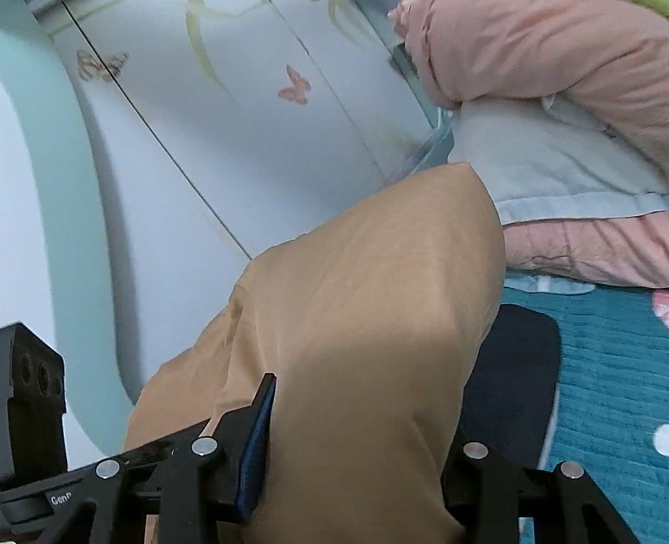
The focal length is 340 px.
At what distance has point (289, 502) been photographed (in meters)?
0.062

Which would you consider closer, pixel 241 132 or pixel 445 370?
pixel 445 370

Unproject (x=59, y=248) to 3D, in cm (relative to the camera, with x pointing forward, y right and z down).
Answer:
(34.6, -37.9, -4.3)

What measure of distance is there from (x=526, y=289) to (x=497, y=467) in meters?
0.468

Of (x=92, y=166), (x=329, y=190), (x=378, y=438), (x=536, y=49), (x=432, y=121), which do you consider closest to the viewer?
(x=378, y=438)

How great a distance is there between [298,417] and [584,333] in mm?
435

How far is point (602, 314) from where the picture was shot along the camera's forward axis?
0.345m

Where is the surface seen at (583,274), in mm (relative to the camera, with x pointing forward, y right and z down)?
(371, 345, -5)

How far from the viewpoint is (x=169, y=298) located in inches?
19.41

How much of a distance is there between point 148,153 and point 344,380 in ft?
1.774

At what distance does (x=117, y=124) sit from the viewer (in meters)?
0.423

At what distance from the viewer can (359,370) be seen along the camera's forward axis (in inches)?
3.11

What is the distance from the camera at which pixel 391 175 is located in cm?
83.1

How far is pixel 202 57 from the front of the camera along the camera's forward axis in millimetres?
502

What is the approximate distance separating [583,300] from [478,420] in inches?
10.15

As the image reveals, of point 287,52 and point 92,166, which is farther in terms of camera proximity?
point 287,52

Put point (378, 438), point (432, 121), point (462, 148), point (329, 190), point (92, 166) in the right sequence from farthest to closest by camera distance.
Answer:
point (432, 121) → point (329, 190) → point (462, 148) → point (92, 166) → point (378, 438)

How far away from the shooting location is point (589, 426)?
26.2 cm

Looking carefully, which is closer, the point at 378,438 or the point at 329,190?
the point at 378,438

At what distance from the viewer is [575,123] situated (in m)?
0.326

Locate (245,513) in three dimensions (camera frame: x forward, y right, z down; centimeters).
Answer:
(5.7, -2.0, 5.2)

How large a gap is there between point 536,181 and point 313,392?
42.9cm

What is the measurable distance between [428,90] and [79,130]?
0.556m
